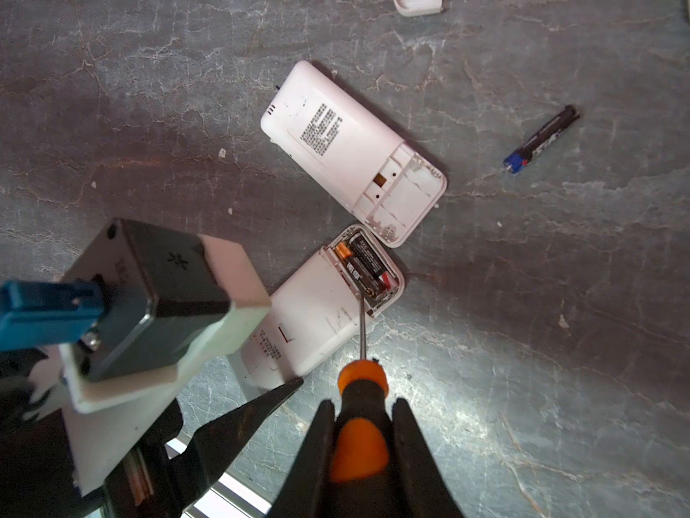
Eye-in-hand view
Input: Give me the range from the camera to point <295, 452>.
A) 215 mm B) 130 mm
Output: A
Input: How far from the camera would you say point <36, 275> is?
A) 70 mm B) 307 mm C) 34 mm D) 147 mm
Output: B
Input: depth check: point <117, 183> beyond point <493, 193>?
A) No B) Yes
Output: B
